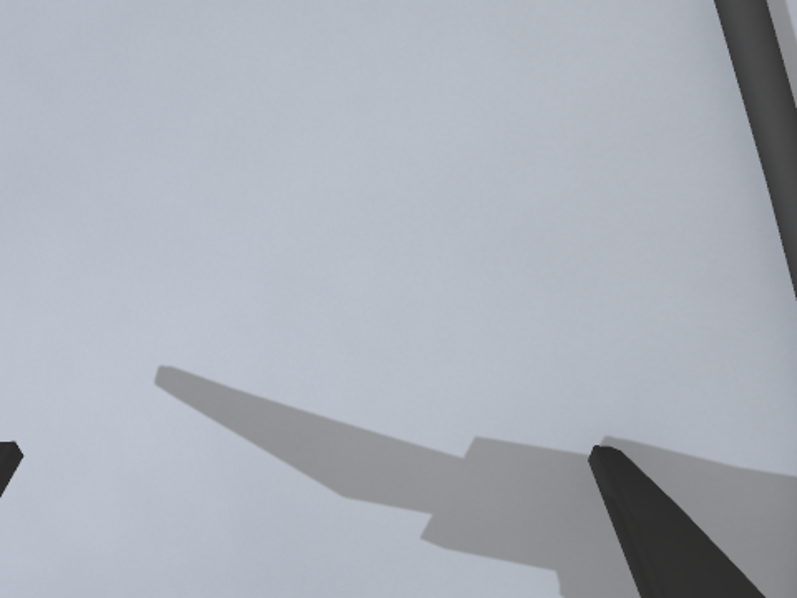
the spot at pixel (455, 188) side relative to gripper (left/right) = right
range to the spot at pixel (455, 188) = 10.1 centimetres
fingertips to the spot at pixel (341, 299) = 3.0 centimetres
